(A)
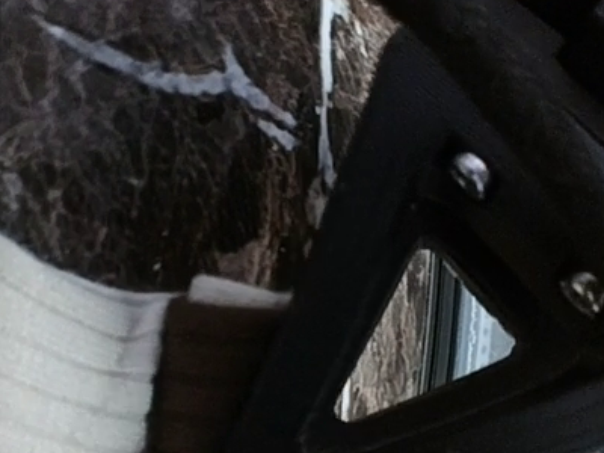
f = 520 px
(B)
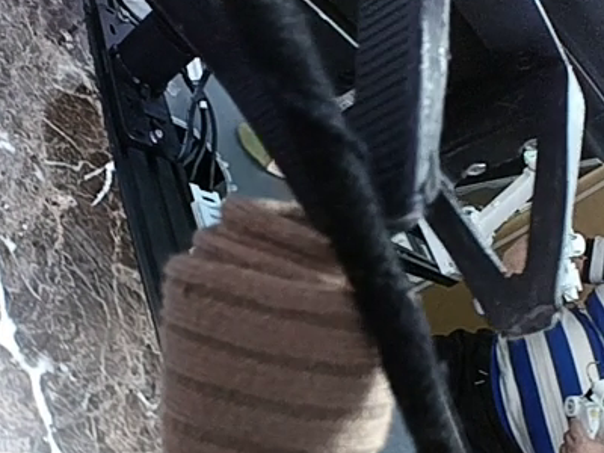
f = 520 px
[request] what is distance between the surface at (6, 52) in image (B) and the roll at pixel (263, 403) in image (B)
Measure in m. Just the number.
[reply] 0.394
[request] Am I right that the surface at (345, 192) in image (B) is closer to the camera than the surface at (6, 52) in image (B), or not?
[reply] yes
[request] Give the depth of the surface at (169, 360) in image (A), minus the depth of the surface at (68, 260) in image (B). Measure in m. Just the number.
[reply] -0.212
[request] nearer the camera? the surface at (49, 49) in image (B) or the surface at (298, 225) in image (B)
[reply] surface at (298, 225) in image (B)
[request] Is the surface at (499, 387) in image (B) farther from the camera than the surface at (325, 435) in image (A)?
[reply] yes
